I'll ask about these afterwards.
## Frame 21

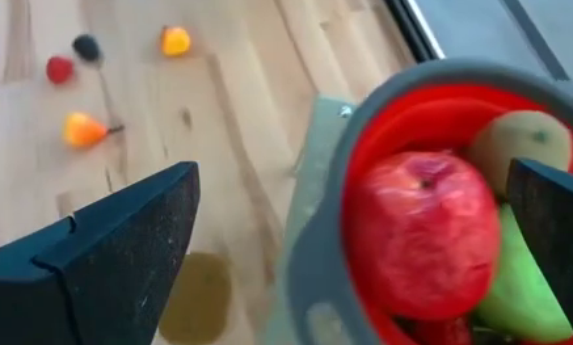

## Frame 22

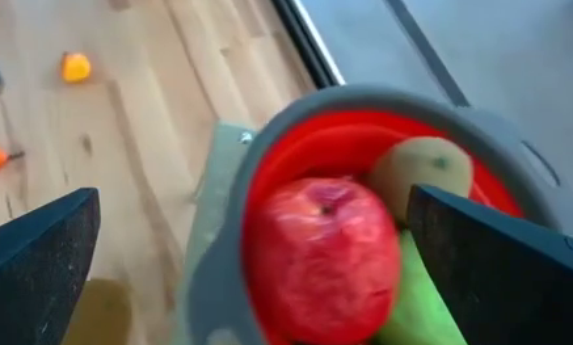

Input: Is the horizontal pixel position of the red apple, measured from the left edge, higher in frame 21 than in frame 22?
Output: yes
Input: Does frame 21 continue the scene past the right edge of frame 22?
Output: no
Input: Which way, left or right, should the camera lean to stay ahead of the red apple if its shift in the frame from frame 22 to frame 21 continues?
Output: right
